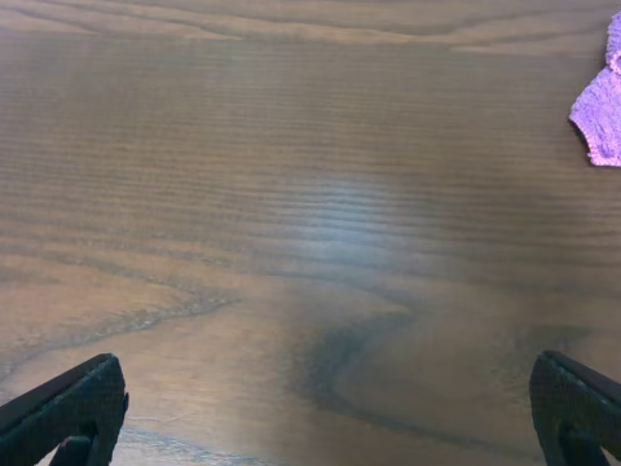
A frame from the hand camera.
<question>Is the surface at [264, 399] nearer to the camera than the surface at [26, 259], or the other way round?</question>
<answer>the surface at [264, 399]</answer>
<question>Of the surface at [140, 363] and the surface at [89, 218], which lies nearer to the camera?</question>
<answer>Going with the surface at [140, 363].</answer>
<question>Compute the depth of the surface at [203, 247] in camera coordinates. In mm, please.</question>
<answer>I'd say 208 millimetres.</answer>
